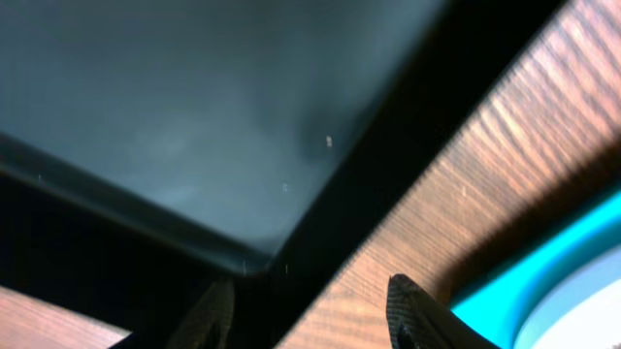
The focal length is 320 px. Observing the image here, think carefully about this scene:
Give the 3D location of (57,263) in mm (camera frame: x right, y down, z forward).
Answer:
(-94, 32, 115)

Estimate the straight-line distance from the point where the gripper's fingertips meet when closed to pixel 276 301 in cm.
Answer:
3.8

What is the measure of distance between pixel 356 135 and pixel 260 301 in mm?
81

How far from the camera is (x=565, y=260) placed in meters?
0.140

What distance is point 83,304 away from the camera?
0.350ft

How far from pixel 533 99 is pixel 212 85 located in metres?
0.117

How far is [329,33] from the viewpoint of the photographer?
104mm

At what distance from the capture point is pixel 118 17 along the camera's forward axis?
104mm

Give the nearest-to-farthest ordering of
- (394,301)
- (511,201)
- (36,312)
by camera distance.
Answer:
(394,301)
(511,201)
(36,312)

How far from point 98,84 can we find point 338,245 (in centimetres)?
10.5

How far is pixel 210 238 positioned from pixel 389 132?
0.094m

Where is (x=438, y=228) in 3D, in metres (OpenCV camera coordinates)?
(0.057, 0.024, 0.143)

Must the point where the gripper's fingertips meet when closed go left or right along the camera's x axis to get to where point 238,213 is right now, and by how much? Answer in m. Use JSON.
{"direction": "left", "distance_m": 0.031}

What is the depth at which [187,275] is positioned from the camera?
0.137m

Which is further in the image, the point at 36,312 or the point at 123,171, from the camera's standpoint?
the point at 36,312

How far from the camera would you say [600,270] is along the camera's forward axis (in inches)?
5.17

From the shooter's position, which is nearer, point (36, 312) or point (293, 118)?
point (293, 118)

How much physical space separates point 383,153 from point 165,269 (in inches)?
4.08

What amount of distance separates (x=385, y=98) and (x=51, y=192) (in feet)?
0.480

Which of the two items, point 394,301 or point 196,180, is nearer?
point 394,301

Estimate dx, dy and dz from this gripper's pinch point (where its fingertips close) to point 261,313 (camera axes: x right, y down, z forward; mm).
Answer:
(-20, 23, 34)

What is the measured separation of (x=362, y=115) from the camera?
0.380ft

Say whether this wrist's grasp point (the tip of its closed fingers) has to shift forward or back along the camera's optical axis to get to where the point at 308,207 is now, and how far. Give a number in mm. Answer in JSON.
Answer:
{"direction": "forward", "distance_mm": 39}

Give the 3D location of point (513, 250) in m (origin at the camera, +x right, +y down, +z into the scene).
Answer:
(0.095, 0.035, 0.147)

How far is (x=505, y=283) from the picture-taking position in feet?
0.489

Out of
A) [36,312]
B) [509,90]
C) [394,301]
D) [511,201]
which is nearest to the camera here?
[394,301]

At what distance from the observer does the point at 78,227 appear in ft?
0.435
